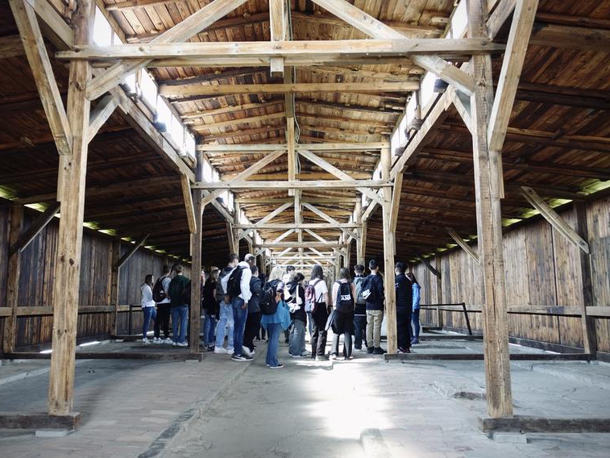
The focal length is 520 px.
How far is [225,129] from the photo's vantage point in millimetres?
12695

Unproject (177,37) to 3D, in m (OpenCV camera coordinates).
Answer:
(-1.44, -2.16, 5.78)

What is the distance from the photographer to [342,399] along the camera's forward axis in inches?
245

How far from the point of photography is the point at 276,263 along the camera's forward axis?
103ft

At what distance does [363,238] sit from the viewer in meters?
16.1

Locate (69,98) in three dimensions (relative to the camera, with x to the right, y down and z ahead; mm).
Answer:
(-2428, -1343, 5225)

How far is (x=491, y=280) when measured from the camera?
5018mm

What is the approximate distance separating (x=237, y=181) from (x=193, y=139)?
6.06 ft

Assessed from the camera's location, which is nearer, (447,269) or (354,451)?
(354,451)

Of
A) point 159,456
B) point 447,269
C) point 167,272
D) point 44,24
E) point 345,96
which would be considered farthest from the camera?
point 447,269

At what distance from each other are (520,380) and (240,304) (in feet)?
15.3

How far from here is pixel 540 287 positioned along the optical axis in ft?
39.9

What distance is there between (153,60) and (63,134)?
1.41 metres

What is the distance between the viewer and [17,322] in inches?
398

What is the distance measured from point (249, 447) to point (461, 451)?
1686 millimetres

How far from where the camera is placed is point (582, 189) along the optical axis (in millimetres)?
9779

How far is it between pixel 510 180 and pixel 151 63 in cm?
698

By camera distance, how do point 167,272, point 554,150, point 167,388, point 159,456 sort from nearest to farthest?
1. point 159,456
2. point 167,388
3. point 554,150
4. point 167,272

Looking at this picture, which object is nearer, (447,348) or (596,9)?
(596,9)

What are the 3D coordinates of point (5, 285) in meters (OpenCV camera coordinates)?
(-5.74, 1.07, 9.63)

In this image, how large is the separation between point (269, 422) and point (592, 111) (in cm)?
550

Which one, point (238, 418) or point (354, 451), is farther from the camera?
point (238, 418)

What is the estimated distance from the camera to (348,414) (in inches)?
215
